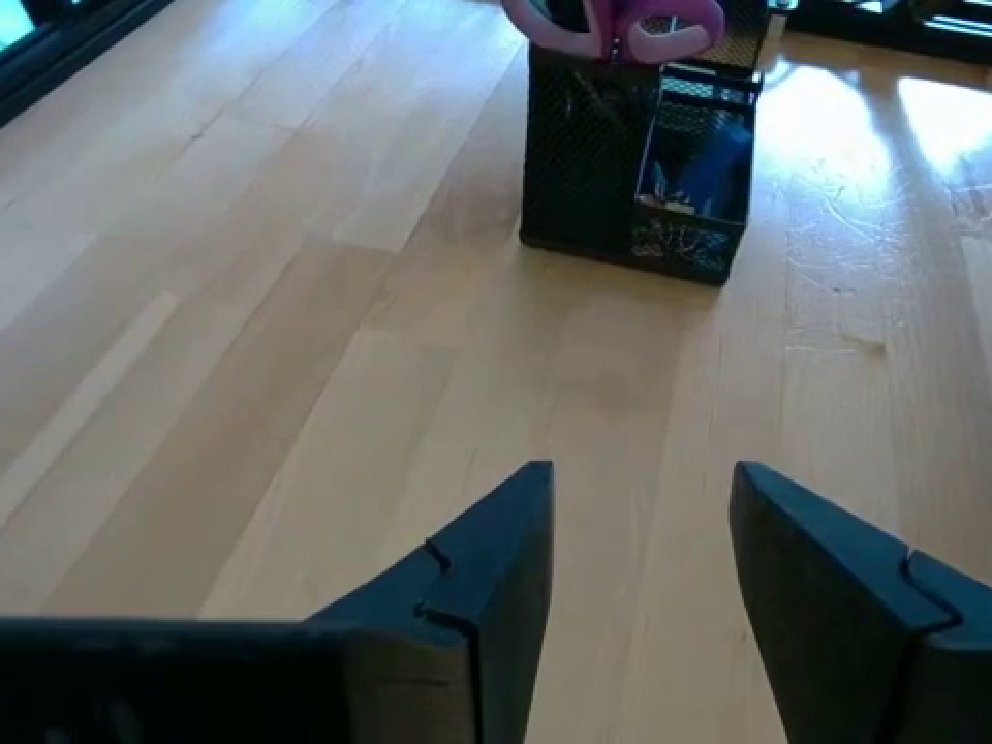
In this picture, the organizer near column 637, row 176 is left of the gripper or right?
Right.
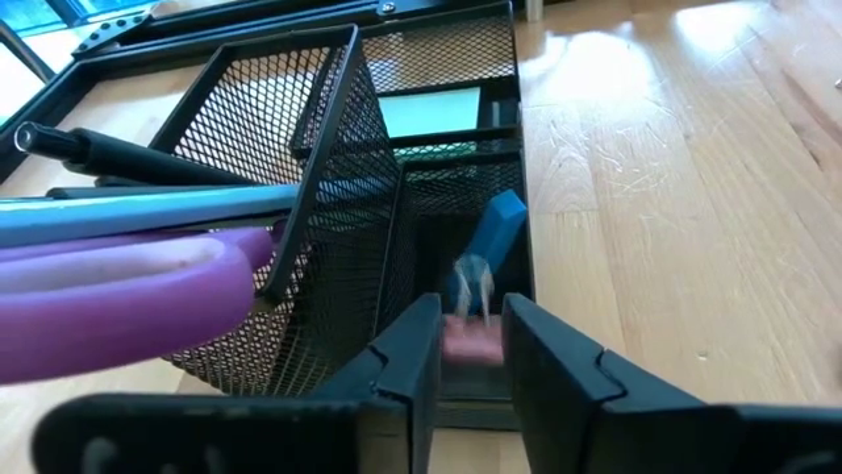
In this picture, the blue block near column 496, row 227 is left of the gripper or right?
Right.
